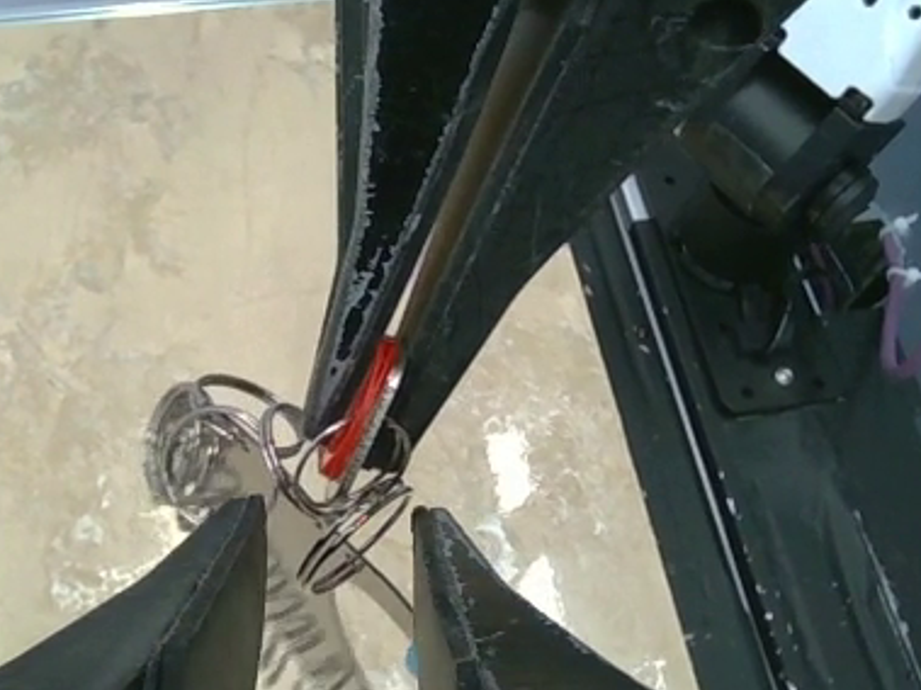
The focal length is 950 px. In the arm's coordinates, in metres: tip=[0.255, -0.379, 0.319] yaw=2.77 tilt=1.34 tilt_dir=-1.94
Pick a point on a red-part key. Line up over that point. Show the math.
Red-part key: pixel (351, 445)
Going straight down, the gripper lands at: (337, 523)
Offset right in the picture ≈ 0.003 m
Offset up in the picture ≈ 0.004 m
Picture right, in the arm's axes = (cos(yaw), sin(yaw)) = (cos(2.77), sin(2.77)) = (-0.932, 0.363)
Picture up, in the arm's axes = (-sin(yaw), cos(yaw)) = (-0.363, -0.932)
Move = offset right × picture right + offset up × picture up = 0.003 × (-0.932, 0.363) + 0.004 × (-0.363, -0.932) = (-0.004, -0.003) m
New position = tip + move = (0.255, -0.379) + (-0.004, -0.003) = (0.251, -0.382) m
Length of the move = √((-0.004)² + (-0.003)²) = 0.005 m
Lined up before moving (within 0.02 m)? 0.005 < 0.02, so yes
